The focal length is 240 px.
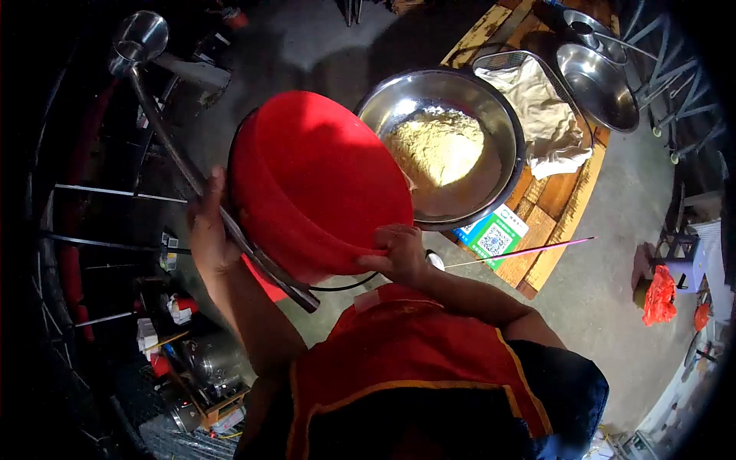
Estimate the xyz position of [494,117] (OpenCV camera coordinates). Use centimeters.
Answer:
(28.9, -30.0, 50.9)

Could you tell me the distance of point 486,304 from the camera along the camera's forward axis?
1.025 feet

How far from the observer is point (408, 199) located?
417 mm

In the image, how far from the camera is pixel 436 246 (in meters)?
1.316

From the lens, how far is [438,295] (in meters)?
0.324

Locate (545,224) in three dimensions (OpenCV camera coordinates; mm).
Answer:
(424, -23, 506)

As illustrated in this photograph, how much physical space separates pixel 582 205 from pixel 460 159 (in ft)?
1.273

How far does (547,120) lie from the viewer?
1.582ft

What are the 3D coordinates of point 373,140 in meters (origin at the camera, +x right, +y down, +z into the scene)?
(-0.019, -0.182, 0.437)

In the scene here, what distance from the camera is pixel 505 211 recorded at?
53.9cm

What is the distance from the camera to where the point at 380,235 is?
0.306 metres

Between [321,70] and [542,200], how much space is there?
1.896 m

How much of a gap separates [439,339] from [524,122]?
0.600m

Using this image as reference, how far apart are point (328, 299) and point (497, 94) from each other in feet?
4.841

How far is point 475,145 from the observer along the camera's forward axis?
0.500m

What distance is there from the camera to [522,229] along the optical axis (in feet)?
1.712
